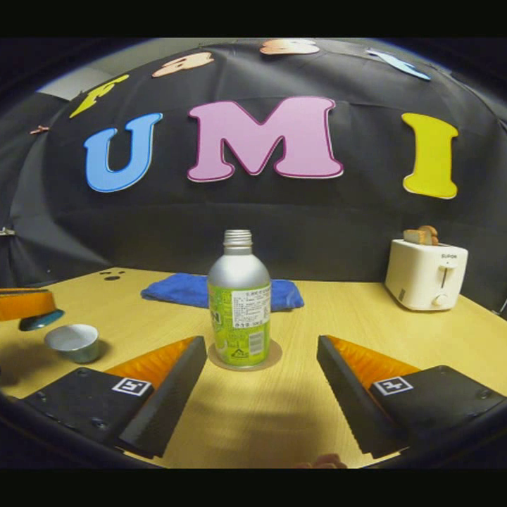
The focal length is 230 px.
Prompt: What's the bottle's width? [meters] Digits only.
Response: 0.059

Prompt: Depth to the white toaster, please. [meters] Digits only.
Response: 0.329

